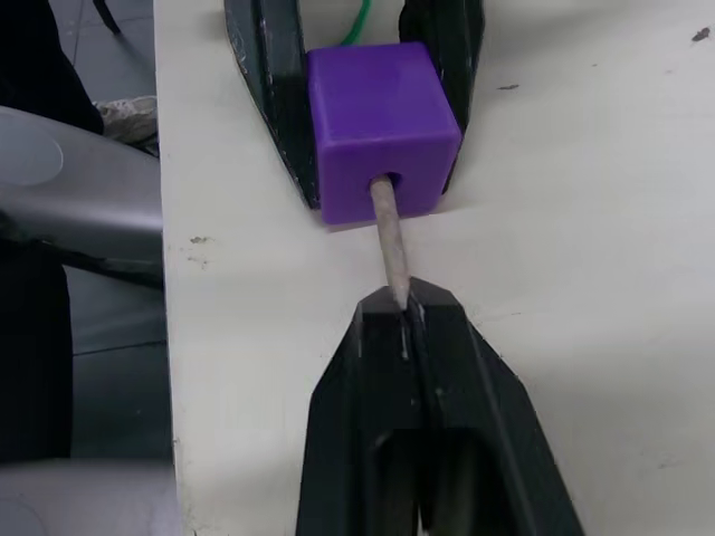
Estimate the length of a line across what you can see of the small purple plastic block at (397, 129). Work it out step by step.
Actual size ≈ 3.0 cm
Edges: (315, 138), (456, 123)
Apparent size = √((456 - 315)² + (138 - 123)²) = 142 px
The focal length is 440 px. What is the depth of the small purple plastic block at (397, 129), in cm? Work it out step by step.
Distance from the camera = focal length × actual size / apparent size = 440 × 3.0 / 142 = 9.3 cm
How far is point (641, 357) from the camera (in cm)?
9.8
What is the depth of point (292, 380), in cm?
9.7
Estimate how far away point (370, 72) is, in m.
0.099
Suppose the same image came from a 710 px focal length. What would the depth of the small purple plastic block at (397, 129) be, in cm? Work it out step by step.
Distance from the camera = focal length × actual size / apparent size = 710 × 3.0 / 142 = 15.0 cm
